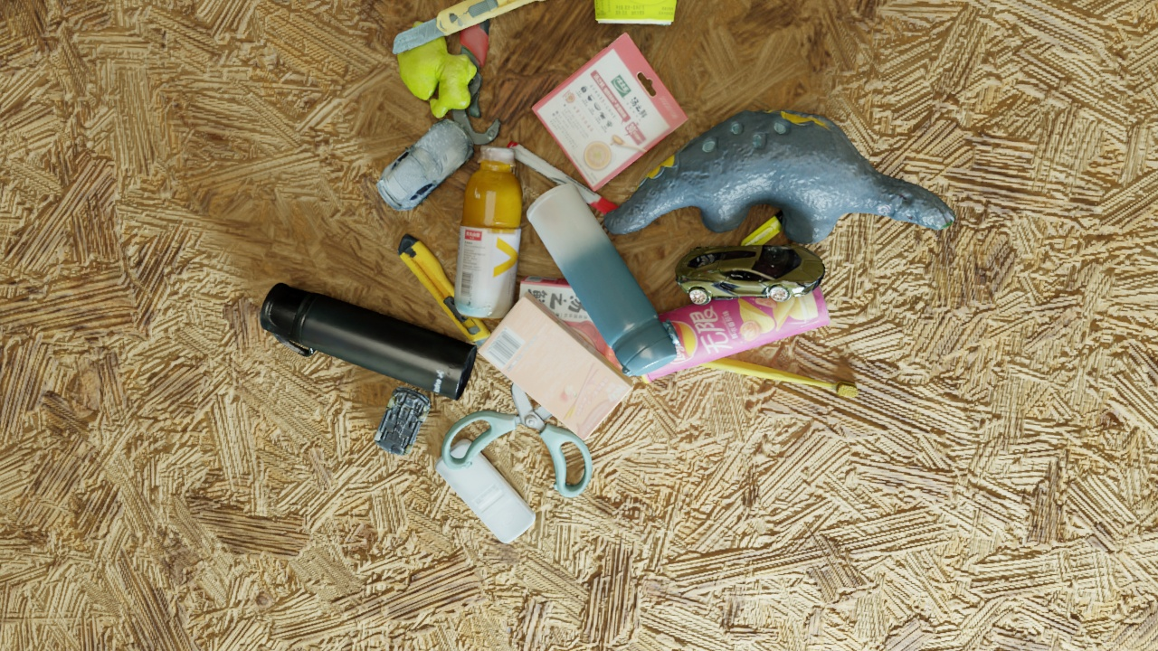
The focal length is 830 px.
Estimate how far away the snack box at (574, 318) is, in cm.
94.4
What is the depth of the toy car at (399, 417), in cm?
98.5
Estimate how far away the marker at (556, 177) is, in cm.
92.5
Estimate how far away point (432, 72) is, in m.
0.886
